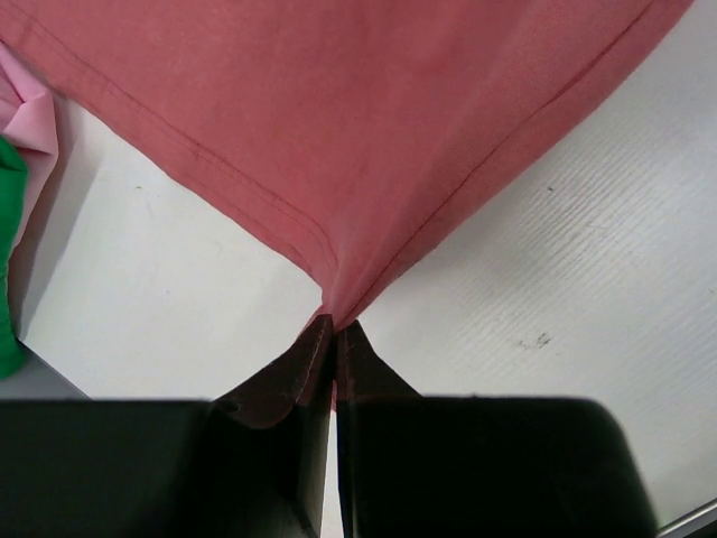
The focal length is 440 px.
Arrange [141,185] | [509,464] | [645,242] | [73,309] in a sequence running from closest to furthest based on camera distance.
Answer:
[509,464] → [645,242] → [141,185] → [73,309]

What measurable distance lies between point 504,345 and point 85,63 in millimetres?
305

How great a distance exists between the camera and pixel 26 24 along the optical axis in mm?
267

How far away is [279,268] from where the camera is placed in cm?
27.8

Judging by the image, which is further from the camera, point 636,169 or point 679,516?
point 679,516

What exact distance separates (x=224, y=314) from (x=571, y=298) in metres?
0.218

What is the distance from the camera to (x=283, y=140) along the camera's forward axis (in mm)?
248

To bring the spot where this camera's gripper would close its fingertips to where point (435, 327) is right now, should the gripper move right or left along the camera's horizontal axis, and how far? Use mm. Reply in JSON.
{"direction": "right", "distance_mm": 54}

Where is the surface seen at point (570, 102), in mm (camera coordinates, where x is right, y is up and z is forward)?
(99, 79, 199)

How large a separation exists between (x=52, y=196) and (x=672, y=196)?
1.254 feet

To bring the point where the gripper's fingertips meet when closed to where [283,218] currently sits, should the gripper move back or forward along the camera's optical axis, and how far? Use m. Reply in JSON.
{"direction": "forward", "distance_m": 0.114}

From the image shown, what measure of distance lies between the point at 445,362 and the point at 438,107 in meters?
0.147

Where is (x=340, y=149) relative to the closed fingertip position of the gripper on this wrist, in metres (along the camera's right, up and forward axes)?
(-0.002, 0.086, 0.091)

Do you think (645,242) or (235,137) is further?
(235,137)

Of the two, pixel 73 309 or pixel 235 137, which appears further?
pixel 73 309

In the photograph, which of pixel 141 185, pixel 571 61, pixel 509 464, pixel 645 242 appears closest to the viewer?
pixel 509 464

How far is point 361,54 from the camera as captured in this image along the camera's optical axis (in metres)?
0.221

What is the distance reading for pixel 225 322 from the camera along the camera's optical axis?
0.304m

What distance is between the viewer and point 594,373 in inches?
9.68

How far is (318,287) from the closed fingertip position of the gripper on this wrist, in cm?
12.7

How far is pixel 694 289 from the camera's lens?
218 millimetres

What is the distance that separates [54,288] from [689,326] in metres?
0.423

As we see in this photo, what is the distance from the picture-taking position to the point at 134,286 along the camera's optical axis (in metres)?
0.315

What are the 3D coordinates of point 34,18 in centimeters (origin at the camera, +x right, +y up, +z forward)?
(-19.5, 15.7, 26.5)

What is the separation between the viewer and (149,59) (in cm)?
25.5

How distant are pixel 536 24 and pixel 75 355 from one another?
1.289 ft

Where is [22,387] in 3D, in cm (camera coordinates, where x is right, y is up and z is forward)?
(-30.8, -10.4, 40.3)
